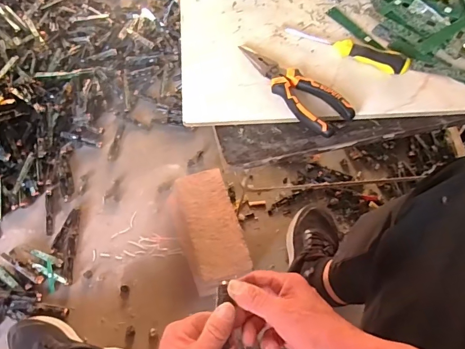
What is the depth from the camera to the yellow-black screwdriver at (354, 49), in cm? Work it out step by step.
Opposite edges: (285, 30), (410, 66)
Actual size across the line of sight ≈ 16.0 cm
Apparent size = √((410 − 285)² + (66 − 30)²) = 130 px
Focal length ≈ 390 px
Distance = focal length × actual size ÷ apparent size = 390 × 16.0 ÷ 130 = 48.0 cm
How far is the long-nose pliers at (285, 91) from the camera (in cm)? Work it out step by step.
Opposite edges: (239, 46), (351, 120)
Actual size across the line of sight ≈ 15.8 cm
Apparent size = √((351 − 239)² + (120 − 46)²) = 134 px
Distance = focal length × actual size ÷ apparent size = 390 × 15.8 ÷ 134 = 46.0 cm
